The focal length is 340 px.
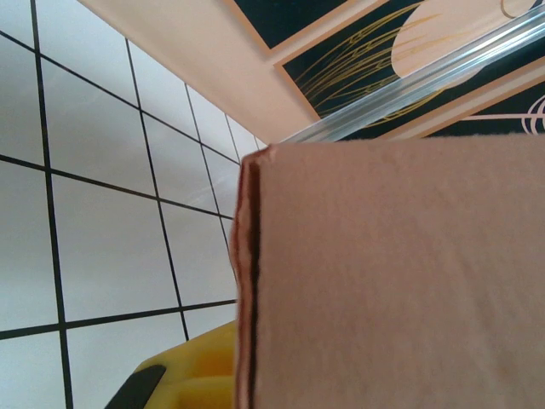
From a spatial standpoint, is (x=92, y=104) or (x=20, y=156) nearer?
(x=20, y=156)

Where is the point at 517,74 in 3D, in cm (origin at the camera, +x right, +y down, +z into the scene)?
(45.3, -24.2, 61.3)

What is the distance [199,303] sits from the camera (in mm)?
298

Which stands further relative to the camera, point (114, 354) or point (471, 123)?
point (471, 123)

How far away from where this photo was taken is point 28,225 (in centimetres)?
19.2

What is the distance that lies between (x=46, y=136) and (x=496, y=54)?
2.414 ft

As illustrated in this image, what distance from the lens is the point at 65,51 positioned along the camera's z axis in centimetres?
27.6

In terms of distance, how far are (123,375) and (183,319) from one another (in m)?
0.070

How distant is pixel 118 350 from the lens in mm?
210

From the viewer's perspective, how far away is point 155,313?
24.9cm

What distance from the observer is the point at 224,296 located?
0.336 meters

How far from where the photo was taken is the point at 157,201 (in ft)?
0.999

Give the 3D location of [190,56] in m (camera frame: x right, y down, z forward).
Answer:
(-0.109, -0.203, 0.454)

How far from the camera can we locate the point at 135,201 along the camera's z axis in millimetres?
278

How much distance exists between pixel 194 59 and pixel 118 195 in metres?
0.277

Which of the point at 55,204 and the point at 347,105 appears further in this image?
the point at 347,105

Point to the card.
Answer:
[401,281]

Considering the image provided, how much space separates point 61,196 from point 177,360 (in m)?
0.197
